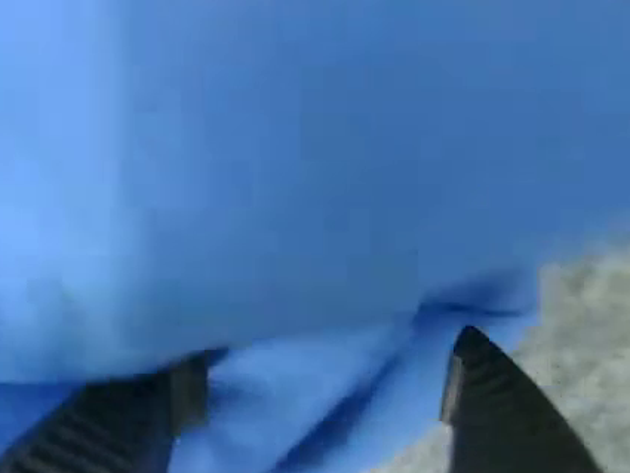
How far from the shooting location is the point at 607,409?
18.9 centimetres

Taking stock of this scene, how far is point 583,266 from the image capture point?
0.166 m

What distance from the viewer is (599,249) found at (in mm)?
165

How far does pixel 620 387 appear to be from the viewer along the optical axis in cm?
18.6

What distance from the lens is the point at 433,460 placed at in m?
0.192
